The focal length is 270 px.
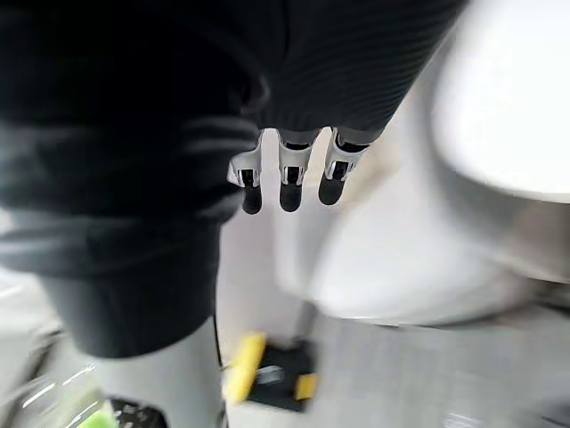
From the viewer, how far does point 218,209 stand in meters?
0.061

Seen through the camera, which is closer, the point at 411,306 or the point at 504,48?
the point at 504,48

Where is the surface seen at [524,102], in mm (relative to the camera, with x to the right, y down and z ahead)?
(238, -116, 255)

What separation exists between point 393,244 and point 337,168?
2.014ft

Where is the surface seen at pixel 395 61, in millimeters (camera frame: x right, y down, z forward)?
(26, -36, 60)

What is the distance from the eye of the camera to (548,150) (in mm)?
212

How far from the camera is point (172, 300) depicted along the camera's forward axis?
6.1cm

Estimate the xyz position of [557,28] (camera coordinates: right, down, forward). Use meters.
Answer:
(0.274, -0.191, 0.249)

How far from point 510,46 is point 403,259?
16.83 inches

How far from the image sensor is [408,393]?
915 millimetres

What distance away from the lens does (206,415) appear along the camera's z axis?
0.070 metres

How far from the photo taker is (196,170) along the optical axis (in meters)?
0.056

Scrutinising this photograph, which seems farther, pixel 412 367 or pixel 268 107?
pixel 412 367

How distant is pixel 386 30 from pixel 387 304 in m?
0.742

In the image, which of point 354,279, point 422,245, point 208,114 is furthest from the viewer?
point 354,279

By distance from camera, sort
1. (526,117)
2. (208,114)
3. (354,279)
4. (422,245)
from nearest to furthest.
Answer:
(208,114) < (526,117) < (422,245) < (354,279)

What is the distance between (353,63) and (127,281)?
0.066m

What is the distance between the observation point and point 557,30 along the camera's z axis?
0.248m

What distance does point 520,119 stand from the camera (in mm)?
251

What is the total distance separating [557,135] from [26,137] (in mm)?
315

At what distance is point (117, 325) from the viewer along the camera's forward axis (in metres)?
0.058

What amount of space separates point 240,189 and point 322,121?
0.115 ft

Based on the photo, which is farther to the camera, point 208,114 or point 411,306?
point 411,306
